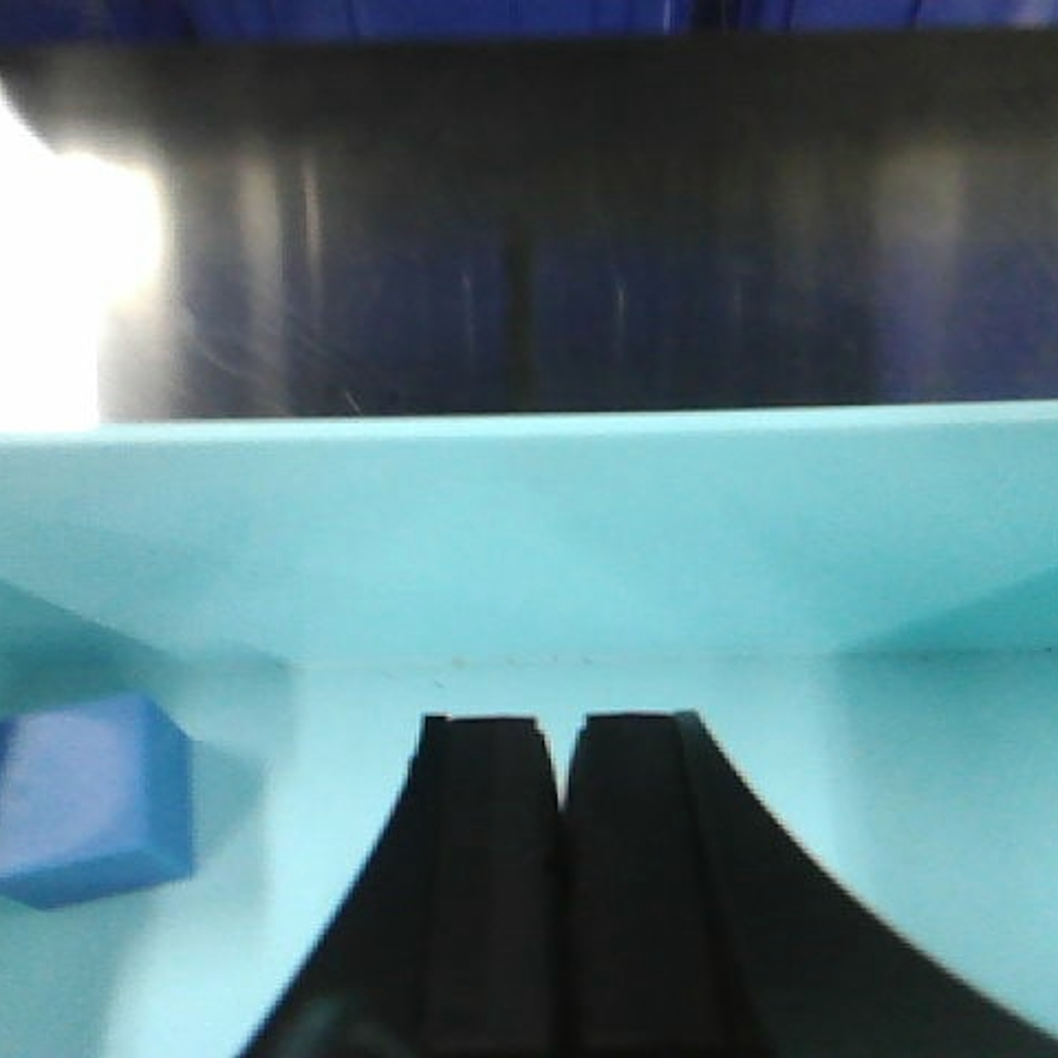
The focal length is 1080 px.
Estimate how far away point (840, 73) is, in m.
0.41
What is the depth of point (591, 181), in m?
0.38
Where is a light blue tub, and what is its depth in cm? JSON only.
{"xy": [962, 629], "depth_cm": 27.6}
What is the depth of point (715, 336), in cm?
34.4
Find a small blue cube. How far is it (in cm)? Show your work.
Pixel: (84, 783)
Endpoints: (63, 708), (101, 896)
Span in the image = √((101 - 63)² + (896 - 708)²) = 192 px
Actual span ≈ 4.4 cm
Depth = focal length × actual span / span in the image = 1080 × 4.4 / 192 = 24.8 cm
